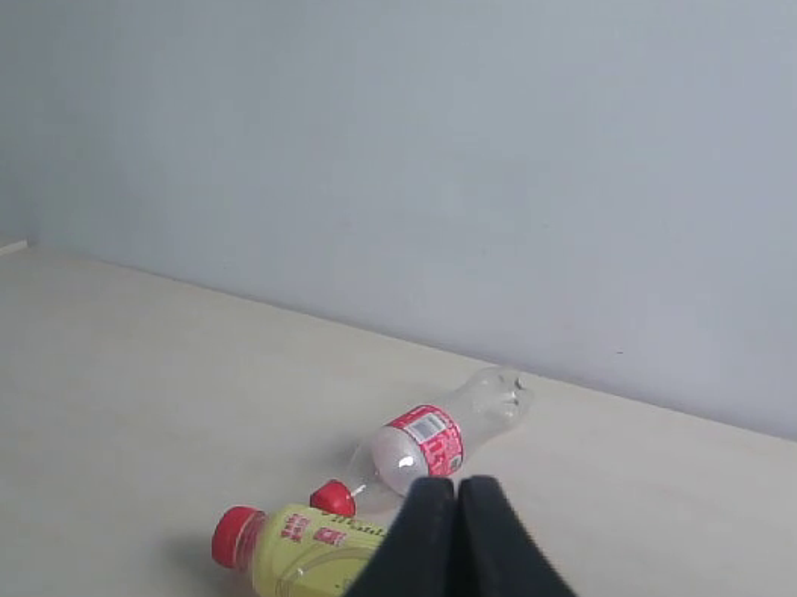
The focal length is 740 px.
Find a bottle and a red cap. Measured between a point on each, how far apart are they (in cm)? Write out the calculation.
Bottle: pixel (304, 553), depth ≈ 47.3 cm
Red cap: pixel (334, 498), depth ≈ 54.0 cm
Offset across the image ≈ 2.1 cm
Depth offset = 54.0 - 47.3 = 6.7 cm
Straight-line distance = √(offset across the image² + depth offset²) = √(2.1² + 6.7²) = 7.0 cm
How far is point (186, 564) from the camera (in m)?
0.53
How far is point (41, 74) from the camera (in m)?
0.93
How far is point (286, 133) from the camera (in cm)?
83.0
